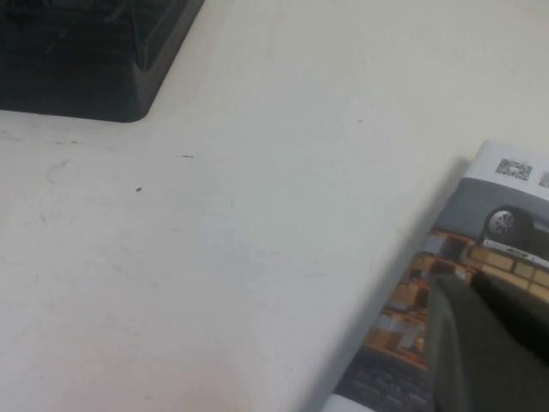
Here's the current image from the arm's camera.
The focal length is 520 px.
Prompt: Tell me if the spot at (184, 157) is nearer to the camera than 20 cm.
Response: No

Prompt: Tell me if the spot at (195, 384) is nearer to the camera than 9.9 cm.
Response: No

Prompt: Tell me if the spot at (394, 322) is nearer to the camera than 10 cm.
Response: No

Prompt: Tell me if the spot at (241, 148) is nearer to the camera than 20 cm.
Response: No

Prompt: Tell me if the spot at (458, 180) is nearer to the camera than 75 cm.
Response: Yes

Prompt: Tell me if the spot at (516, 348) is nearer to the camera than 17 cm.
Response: Yes

